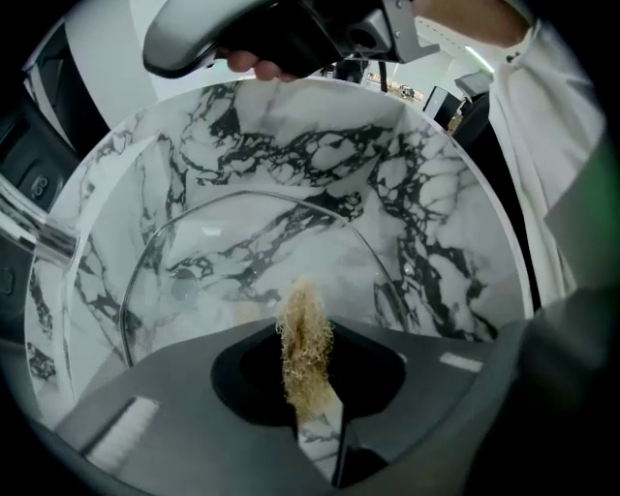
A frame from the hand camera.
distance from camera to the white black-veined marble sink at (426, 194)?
10.2 centimeters
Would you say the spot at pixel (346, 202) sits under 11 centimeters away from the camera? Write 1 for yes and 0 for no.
0
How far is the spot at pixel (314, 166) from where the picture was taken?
20.9 centimeters
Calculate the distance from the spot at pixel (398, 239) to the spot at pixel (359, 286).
7.9 centimeters
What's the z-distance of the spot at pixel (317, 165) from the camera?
20.6 centimeters
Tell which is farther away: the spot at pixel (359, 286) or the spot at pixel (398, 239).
The spot at pixel (359, 286)
